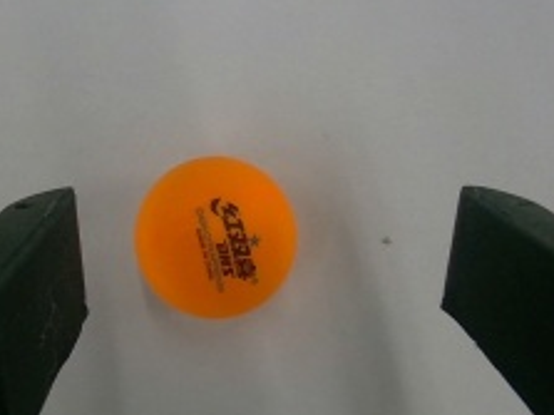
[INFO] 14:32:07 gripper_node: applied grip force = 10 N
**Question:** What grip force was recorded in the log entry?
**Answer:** The log entry recorded a grip force of 10 N.

**Question:** What distance is the surface at (267, 135) from the camera at, in mm? Format: JSON
**Answer:** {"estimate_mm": 158}

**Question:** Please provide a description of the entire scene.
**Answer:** An orange ball with dark printed characters and a small star rests on a plain, pale surface. Dark gripper fingers are visible at the left and right edges of the view, and a small dark speck lies on the surface to the right of the ball.

**Question:** For the surface at (371, 351) and the ball at (214, 239), how much farther from the camera is the first, in mm? Format: JSON
**Answer:** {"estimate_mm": 35}

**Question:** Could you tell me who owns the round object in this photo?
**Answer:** The photo does not show who owns it, so I cannot tell.

**Question:** Find the distance between the surface at (505, 277) and the camera. Report lengths in mm. Format: JSON
**Answer:** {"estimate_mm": 90}

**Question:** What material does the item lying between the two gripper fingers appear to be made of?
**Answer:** It appears to be plastic.

**Question:** How far away from the viewer does the surface at (252, 170) sit, in mm? Format: JSON
**Answer:** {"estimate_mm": 127}

